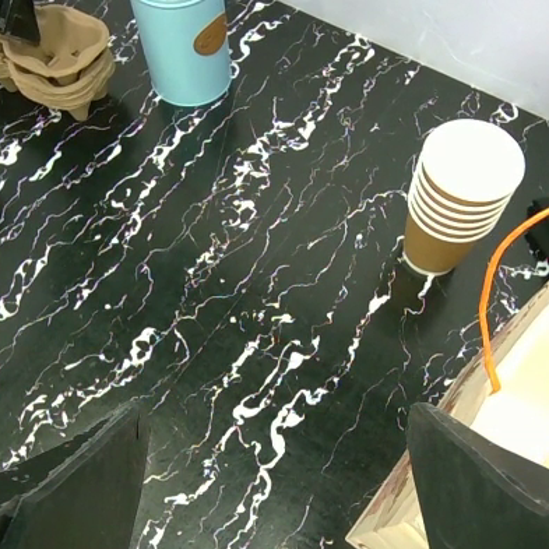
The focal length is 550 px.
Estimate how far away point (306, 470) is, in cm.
52.3
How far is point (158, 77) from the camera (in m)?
0.672
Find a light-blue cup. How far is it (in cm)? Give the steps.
Location: (183, 34)
Edges: (145, 54), (227, 47)
Size in pixels = √((227 - 145)² + (54 - 47)²) = 82 px
True size ≈ 9.8 cm
Distance from the camera = focal length · true size / size in pixels = 550 · 9.8 / 82 = 65.7 cm
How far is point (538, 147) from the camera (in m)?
0.672
